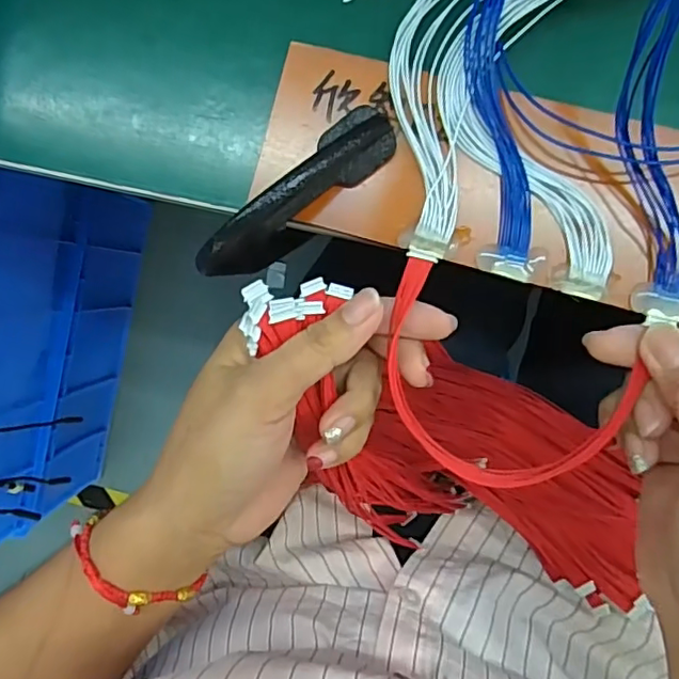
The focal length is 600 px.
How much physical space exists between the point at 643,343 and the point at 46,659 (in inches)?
11.63

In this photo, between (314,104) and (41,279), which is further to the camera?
(41,279)

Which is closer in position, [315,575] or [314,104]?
[314,104]

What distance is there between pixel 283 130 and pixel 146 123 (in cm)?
6.8

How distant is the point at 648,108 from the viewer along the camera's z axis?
21.4 centimetres

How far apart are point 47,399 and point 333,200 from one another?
2.207ft

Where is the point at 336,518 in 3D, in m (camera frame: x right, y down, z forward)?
(-0.002, 0.115, 0.397)

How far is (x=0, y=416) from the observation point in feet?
2.392

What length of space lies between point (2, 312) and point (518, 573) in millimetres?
624

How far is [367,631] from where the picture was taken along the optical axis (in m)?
0.330

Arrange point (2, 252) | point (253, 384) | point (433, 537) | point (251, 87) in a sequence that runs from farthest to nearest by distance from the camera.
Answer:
point (2, 252) > point (433, 537) > point (251, 87) > point (253, 384)

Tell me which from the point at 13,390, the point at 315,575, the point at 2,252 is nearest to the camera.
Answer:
the point at 315,575

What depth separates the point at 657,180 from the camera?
23.1 cm

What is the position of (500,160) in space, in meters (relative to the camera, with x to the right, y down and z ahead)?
(0.066, -0.074, 0.250)

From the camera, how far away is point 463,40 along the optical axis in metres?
0.246

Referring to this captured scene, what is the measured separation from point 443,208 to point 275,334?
0.088m

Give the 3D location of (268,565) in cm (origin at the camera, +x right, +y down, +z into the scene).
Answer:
(-4.3, 13.4, 36.5)

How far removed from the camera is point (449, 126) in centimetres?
25.0

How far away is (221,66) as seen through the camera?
0.268 metres

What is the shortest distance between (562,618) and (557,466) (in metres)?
0.159

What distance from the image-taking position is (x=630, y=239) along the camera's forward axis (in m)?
0.258

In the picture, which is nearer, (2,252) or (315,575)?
(315,575)

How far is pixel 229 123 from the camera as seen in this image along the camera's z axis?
27.1 cm
